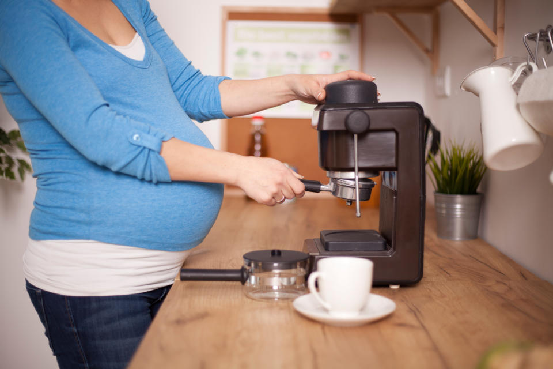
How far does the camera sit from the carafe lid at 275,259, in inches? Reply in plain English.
Seen from the camera, the carafe lid at 275,259 lies at a depth of 46.8 inches.
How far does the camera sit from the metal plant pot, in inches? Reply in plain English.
Seen from the camera, the metal plant pot lies at a depth of 64.6 inches.
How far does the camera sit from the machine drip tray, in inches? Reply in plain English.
Seen from the camera, the machine drip tray lies at a depth of 50.1 inches.
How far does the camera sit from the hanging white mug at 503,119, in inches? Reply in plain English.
Seen from the camera, the hanging white mug at 503,119 lies at a depth of 42.2 inches.
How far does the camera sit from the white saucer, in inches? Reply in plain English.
Seen from the camera, the white saucer lies at a depth of 41.6 inches.
